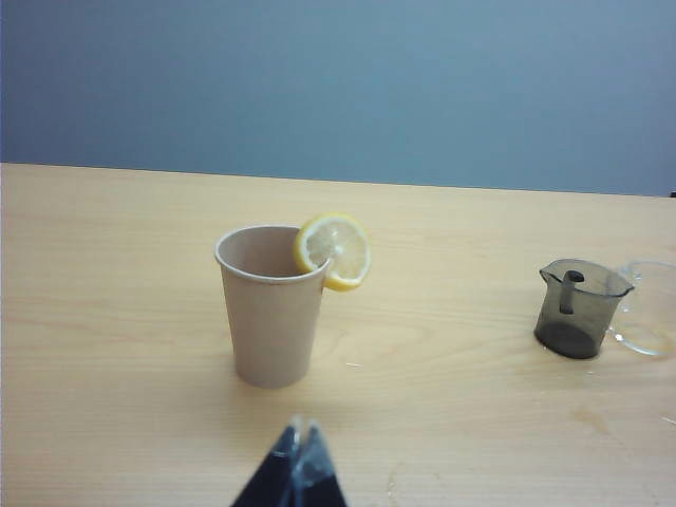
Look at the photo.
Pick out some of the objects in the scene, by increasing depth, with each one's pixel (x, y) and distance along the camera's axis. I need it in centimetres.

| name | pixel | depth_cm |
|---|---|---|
| beige paper cup | [273, 307] | 28.9 |
| lemon slice | [337, 238] | 30.8 |
| black transparent measuring cup | [581, 300] | 35.8 |
| clear glass cup | [643, 321] | 43.9 |

